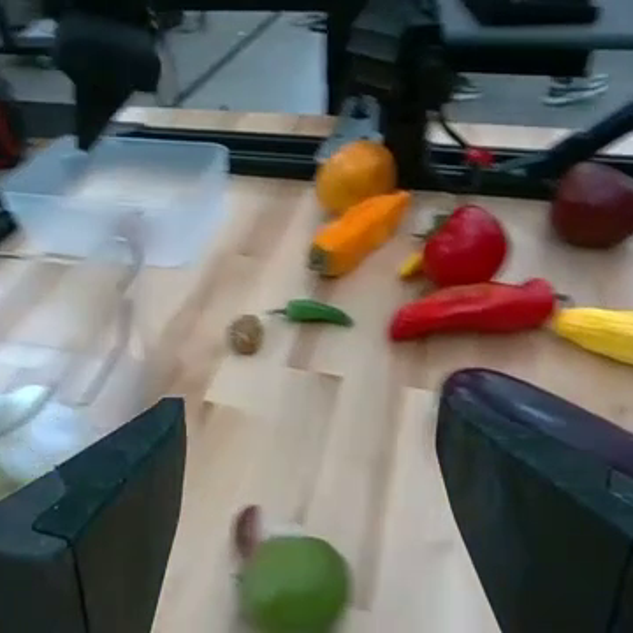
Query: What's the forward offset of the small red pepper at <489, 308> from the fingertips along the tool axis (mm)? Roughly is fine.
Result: 286
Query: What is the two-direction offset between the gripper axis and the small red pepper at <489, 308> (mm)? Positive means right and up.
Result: 150, -73
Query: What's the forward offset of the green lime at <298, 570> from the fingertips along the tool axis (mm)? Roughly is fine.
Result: 108
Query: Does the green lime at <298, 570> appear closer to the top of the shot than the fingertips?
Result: no
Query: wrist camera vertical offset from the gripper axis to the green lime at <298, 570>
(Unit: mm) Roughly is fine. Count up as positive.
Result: -139
